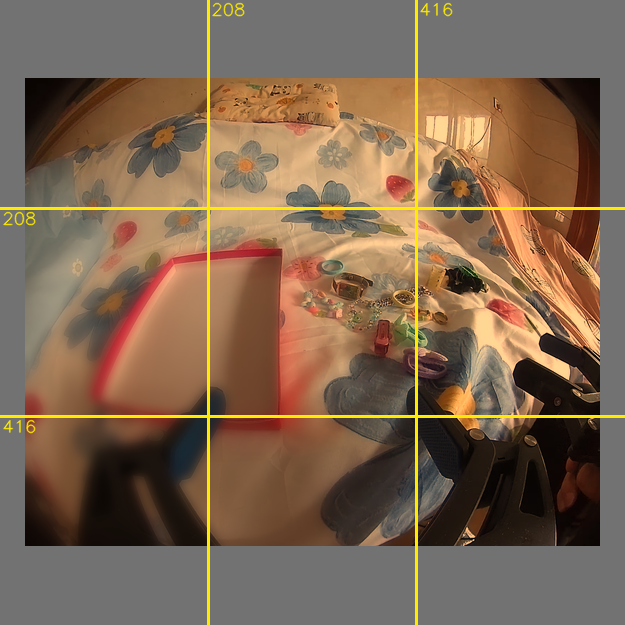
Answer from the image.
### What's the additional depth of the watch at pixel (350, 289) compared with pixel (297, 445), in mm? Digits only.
169

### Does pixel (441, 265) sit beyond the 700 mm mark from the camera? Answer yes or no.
No

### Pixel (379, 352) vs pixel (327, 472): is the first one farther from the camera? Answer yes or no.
Yes

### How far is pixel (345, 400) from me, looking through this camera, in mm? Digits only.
189

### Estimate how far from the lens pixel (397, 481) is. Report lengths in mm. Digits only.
126

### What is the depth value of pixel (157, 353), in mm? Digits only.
218

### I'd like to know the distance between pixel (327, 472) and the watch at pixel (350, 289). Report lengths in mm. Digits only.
252

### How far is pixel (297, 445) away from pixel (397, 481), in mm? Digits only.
84

